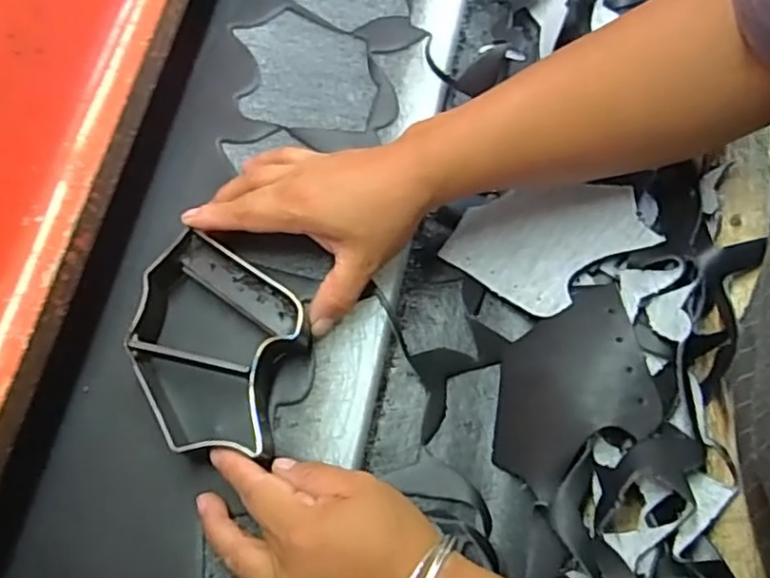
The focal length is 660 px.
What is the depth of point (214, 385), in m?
0.395
